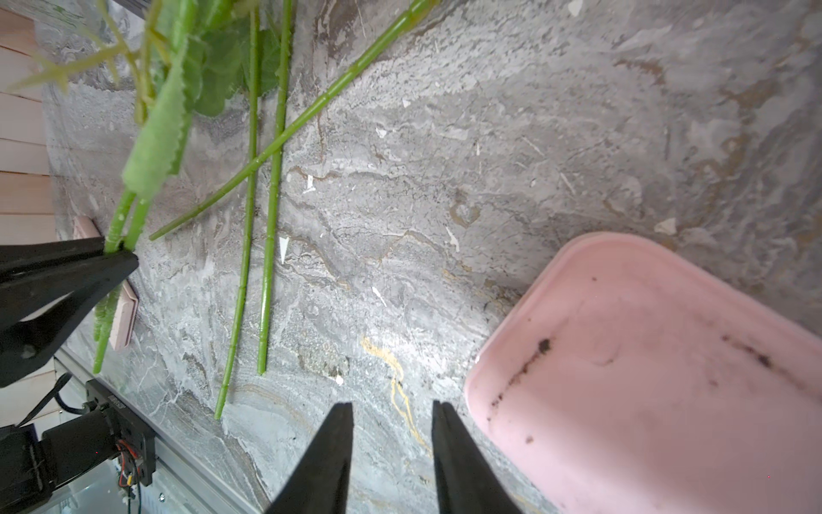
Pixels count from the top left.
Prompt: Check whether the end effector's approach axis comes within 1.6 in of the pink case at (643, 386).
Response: nope

